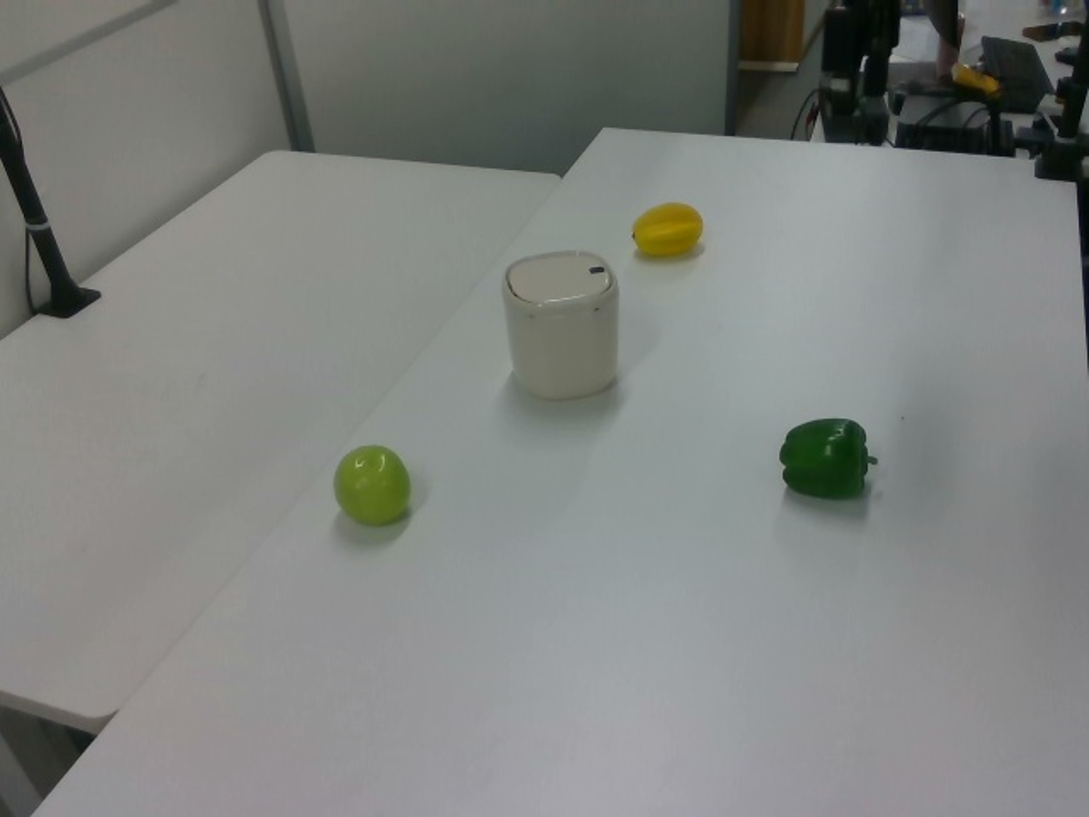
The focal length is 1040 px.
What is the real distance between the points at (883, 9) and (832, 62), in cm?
7.3
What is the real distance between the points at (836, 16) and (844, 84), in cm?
6.7
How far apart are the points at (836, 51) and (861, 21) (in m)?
0.04
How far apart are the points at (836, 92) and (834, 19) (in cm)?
7.3
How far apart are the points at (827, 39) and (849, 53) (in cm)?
2.5
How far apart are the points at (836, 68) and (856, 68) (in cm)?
2.7
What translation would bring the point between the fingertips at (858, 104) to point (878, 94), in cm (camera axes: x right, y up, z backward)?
2.8, 1.7, -2.3
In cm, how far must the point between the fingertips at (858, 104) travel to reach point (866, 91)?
4.1
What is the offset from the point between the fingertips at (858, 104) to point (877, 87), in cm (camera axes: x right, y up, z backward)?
2.6, 2.4, -2.1
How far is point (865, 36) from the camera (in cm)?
99.7
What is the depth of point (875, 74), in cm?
107.8
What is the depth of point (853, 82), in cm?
101.0
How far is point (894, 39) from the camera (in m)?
1.07
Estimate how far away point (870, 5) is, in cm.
99.7
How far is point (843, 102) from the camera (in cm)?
101.8
